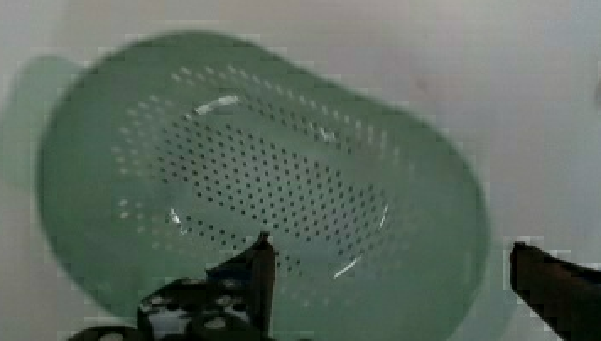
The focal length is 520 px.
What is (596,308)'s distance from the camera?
0.130m

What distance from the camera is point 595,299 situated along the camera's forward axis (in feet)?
0.427

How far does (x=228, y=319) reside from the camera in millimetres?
106

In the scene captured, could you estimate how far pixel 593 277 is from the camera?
0.446 ft

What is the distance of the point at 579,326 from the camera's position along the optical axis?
13.7 cm

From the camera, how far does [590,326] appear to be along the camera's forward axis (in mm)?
133

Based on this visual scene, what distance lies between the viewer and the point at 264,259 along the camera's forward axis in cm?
14.3

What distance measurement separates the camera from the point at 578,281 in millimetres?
139

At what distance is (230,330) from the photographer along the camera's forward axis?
10.2cm
